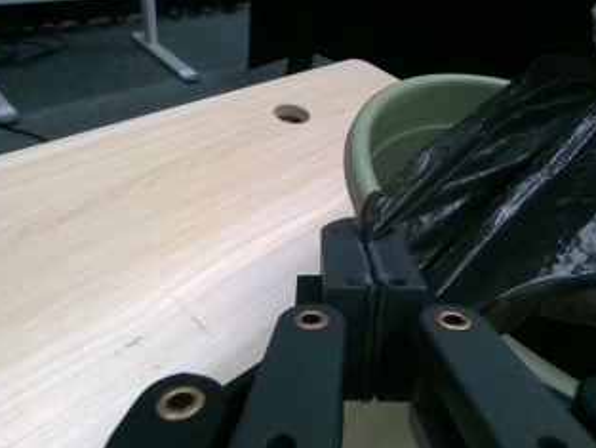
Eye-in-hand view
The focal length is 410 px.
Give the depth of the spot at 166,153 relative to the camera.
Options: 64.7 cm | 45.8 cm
45.8 cm
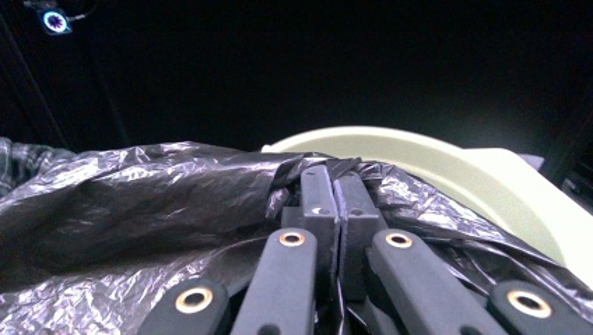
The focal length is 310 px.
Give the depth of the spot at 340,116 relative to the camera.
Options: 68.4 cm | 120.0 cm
120.0 cm
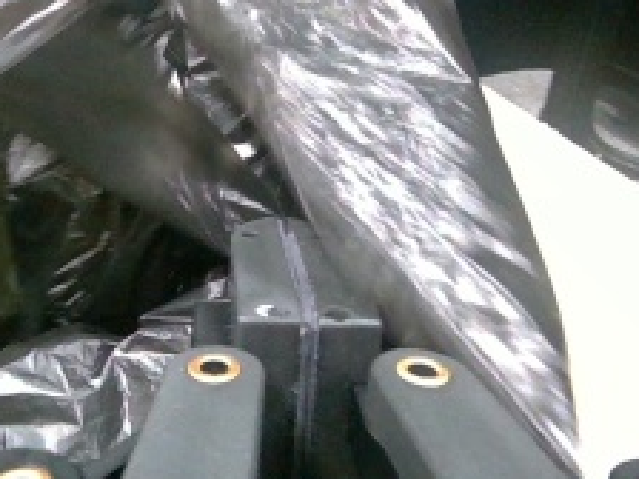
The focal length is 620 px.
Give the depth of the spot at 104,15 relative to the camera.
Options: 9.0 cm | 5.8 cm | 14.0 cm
14.0 cm
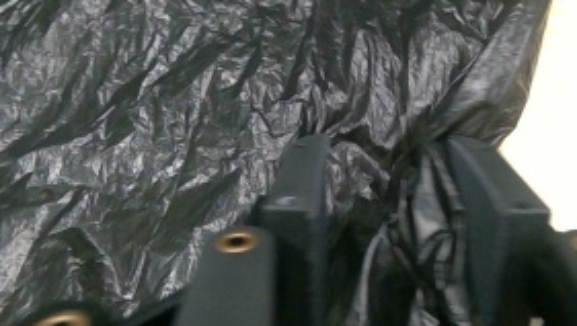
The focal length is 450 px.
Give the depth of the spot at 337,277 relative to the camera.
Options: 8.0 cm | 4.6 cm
8.0 cm
